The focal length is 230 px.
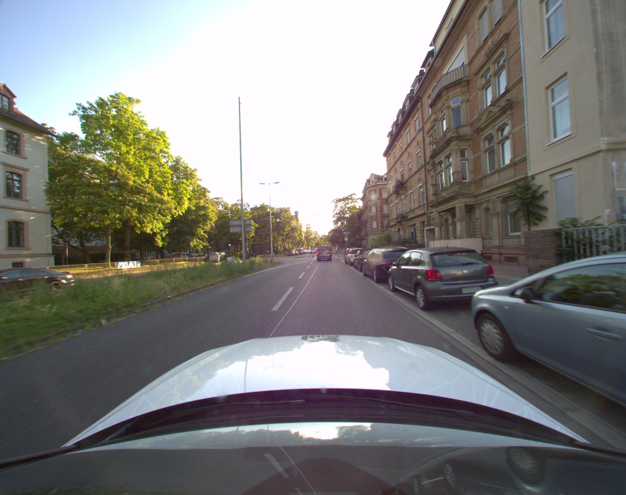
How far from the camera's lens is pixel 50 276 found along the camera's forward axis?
671 cm

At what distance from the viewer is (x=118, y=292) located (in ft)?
21.5

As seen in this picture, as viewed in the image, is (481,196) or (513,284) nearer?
(513,284)

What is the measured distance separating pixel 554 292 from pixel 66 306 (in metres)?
8.90

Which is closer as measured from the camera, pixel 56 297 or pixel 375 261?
pixel 56 297

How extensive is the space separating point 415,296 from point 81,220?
101 feet

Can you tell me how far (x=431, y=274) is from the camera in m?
5.30

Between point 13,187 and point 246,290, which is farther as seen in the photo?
point 13,187

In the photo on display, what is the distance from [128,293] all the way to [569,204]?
1606 centimetres

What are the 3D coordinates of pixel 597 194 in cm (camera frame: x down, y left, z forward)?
(-179, -979, 820)

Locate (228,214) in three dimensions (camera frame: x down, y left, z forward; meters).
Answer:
(-6.14, 17.66, 46.50)

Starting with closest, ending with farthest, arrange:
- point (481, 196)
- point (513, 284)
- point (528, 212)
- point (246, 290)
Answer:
point (513, 284) < point (246, 290) < point (528, 212) < point (481, 196)

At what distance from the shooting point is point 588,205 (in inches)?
335

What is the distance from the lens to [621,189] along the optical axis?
26.4 ft

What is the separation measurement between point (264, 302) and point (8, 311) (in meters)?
5.41

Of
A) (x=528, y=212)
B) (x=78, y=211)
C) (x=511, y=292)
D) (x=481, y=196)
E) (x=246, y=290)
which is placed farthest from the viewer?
(x=78, y=211)

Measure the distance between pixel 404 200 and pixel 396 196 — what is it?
1.29 metres

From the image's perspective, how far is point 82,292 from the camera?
20.9 ft

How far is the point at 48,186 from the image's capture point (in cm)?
2015

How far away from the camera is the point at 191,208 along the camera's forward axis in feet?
108

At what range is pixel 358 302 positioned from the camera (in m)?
6.69

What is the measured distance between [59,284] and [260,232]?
56590 millimetres

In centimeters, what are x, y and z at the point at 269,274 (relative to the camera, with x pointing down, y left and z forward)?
(181, 304, 1500)
